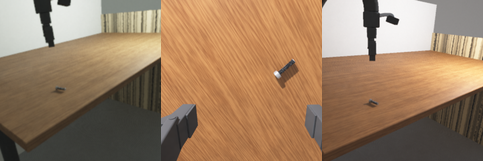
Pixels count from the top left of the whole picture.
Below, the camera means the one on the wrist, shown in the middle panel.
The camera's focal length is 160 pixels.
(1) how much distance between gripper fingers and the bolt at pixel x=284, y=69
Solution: roughly 171 mm
